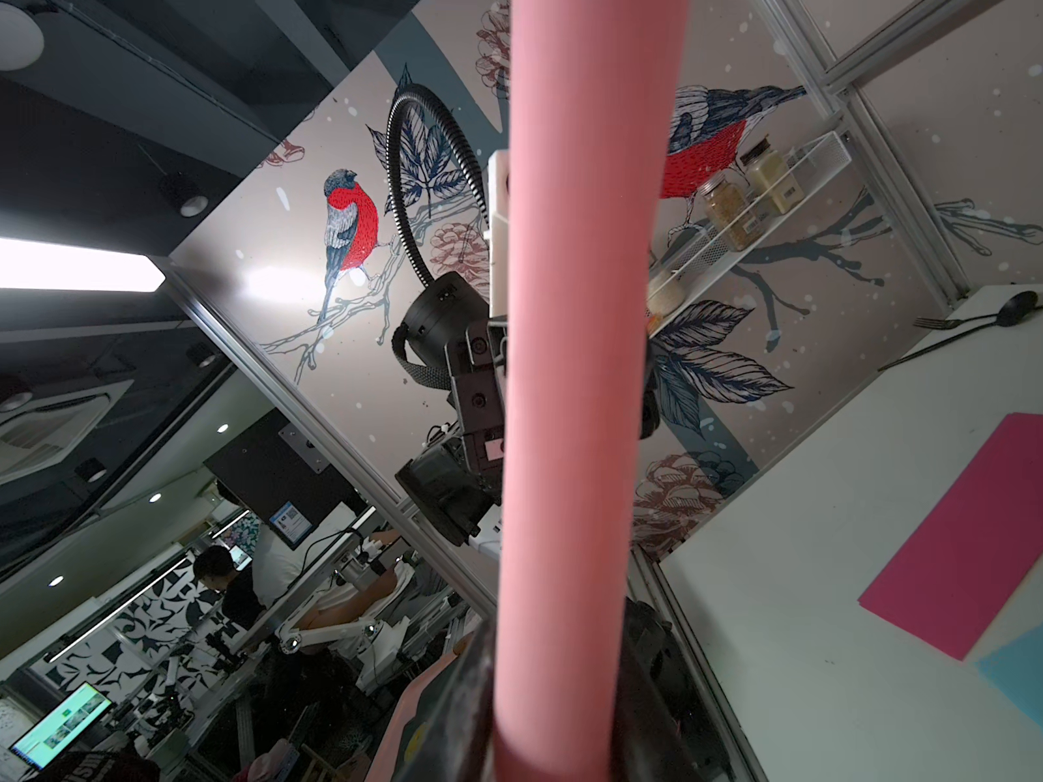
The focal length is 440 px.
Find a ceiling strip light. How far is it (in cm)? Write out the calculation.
Position in the image: (28, 261)
Endpoints: (38, 289), (39, 242)
Span in the image = √((39 - 38)² + (289 - 242)²) = 47 px
True span ≈ 5.5 cm
Distance = focal length · true span / span in the image = 440 · 5.5 / 47 = 51.5 cm
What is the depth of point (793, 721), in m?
0.460
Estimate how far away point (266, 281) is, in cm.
76.4
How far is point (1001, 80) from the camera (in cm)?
56.4
